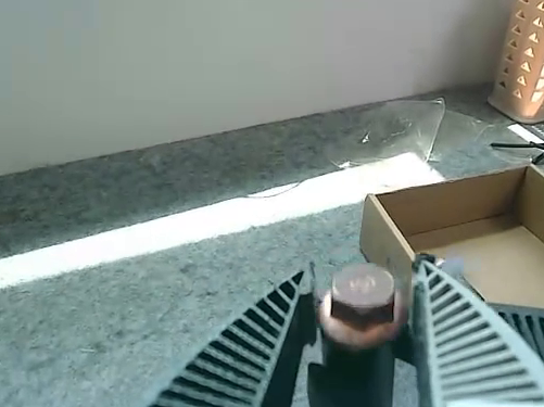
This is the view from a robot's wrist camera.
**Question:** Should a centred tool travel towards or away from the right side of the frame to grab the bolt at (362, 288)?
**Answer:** Towards

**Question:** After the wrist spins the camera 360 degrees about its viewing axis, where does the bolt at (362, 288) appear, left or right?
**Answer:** Right

